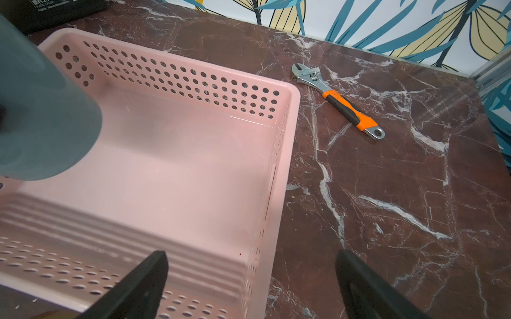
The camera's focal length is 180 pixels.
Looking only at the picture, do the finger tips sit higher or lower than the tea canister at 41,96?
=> lower
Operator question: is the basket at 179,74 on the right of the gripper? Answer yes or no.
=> no
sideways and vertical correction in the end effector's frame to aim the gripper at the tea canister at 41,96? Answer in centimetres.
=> 12.8 centimetres to the left, 7.0 centimetres up
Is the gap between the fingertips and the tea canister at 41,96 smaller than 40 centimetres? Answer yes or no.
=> yes
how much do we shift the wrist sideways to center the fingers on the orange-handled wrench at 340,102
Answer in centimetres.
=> 15.6 centimetres to the right
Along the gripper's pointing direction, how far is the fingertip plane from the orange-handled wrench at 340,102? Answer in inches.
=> 10.4 inches
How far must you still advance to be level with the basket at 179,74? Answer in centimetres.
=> 21.7 centimetres
